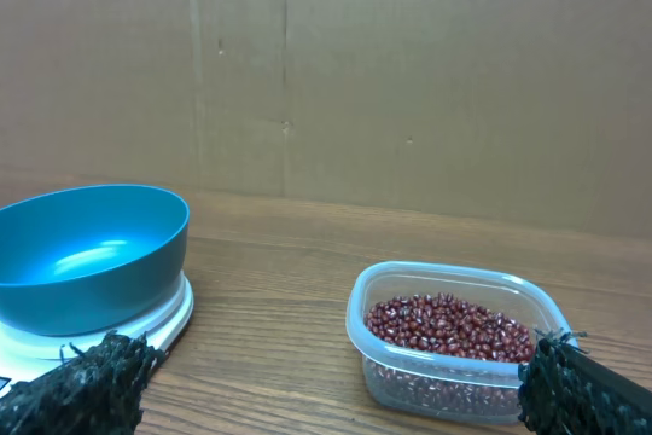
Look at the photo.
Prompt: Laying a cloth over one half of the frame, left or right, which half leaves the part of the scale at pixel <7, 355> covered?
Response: Left.

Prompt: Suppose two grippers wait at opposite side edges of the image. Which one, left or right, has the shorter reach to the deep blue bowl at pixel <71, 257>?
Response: Left.

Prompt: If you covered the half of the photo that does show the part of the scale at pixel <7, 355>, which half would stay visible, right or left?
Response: Right.

